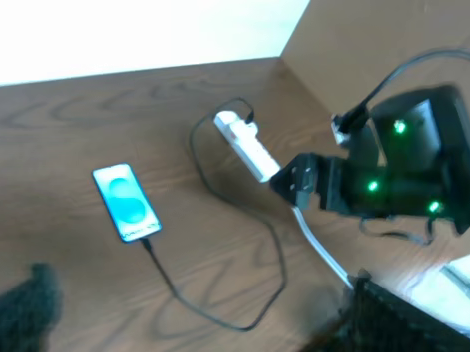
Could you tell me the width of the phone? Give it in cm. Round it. The phone: about 7 cm.
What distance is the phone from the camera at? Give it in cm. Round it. About 59 cm.
